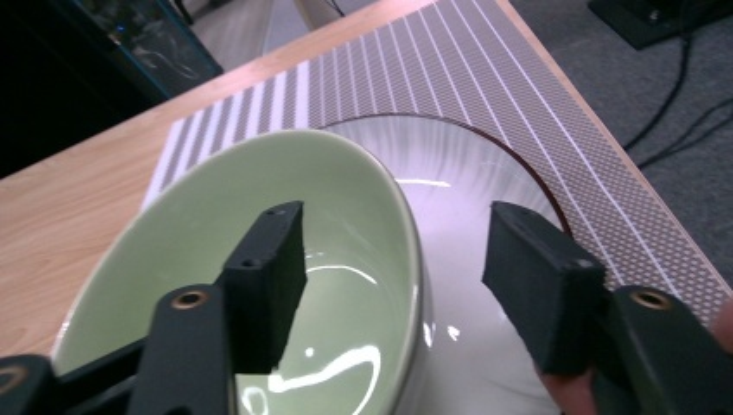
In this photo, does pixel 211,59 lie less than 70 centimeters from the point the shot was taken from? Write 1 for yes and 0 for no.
0

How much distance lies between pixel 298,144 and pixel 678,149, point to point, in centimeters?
103.6 centimeters

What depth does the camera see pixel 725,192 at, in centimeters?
75.8 centimeters

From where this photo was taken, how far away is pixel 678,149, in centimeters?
85.1 centimeters

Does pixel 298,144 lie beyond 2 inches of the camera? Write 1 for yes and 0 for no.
1

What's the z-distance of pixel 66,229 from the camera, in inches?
12.9 inches

